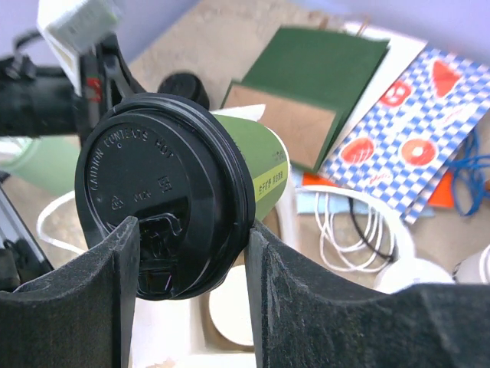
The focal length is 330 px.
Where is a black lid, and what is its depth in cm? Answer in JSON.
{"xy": [162, 172], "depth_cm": 13.0}
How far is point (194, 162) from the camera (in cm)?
12.1
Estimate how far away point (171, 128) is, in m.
0.124
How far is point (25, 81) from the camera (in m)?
0.245
